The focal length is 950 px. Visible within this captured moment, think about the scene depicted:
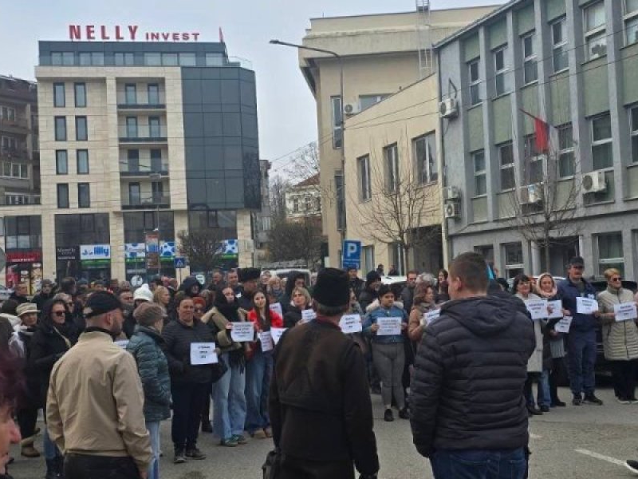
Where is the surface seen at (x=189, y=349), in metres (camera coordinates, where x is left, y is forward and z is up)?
(1.39, 10.27, -1.18)

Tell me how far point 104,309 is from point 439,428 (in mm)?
2178

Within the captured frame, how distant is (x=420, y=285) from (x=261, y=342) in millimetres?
2524

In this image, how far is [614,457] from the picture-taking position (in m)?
9.29

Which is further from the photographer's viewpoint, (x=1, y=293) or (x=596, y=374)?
(x=1, y=293)

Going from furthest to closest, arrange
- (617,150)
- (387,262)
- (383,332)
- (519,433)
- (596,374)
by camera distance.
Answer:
(387,262), (617,150), (596,374), (383,332), (519,433)

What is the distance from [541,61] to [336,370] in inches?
1017

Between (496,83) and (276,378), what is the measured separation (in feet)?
92.8

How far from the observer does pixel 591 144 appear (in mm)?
27413

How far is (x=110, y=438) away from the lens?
18.4 feet

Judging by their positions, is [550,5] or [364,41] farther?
[364,41]

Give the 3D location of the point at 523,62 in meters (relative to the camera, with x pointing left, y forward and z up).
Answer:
(-6.60, 30.63, 5.70)

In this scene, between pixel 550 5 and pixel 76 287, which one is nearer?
pixel 76 287

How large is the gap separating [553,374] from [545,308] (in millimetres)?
1064

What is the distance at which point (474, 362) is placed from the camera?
4.89 m

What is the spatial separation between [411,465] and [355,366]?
14.9ft

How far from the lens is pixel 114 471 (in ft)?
18.5

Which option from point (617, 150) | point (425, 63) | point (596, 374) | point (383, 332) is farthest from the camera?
point (425, 63)

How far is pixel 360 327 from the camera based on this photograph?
1267cm

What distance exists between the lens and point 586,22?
2754 centimetres

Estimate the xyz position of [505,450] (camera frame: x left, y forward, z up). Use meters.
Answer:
(-0.96, 4.89, -1.09)

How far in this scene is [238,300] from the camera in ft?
40.6

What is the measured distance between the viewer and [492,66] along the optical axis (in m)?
32.7
